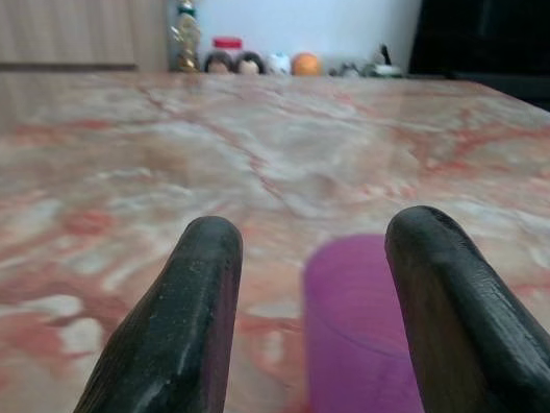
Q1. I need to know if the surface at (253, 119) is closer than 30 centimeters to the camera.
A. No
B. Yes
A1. A.

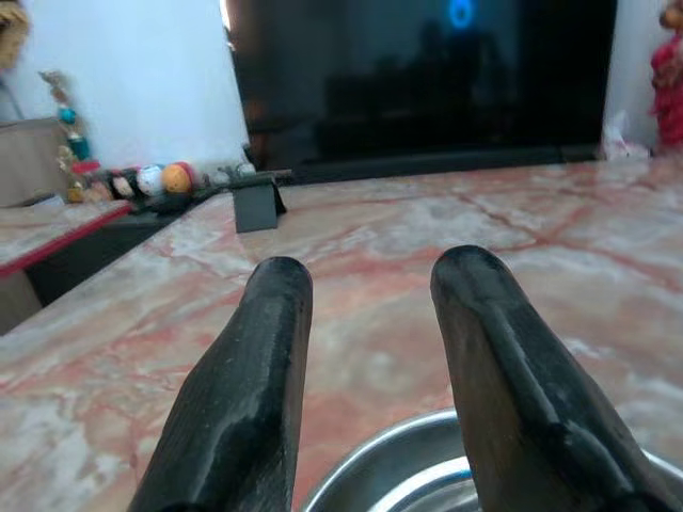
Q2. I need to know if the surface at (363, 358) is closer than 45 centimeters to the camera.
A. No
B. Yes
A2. B.

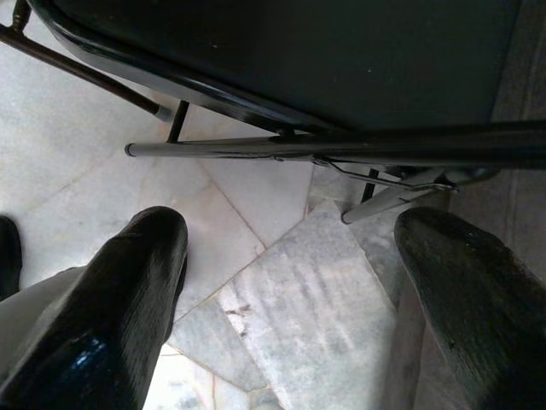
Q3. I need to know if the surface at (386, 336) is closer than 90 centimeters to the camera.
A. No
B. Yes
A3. B.

